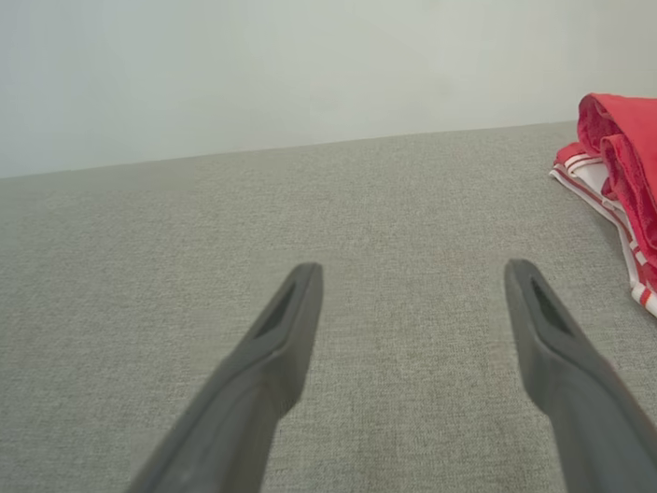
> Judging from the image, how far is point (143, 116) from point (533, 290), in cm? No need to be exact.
~66cm
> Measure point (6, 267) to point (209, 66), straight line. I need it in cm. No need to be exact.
~38cm
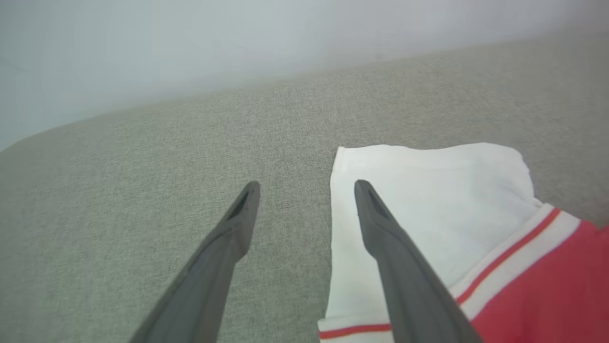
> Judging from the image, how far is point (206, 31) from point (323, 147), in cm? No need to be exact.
~27cm
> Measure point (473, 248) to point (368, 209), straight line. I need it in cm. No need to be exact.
~10cm
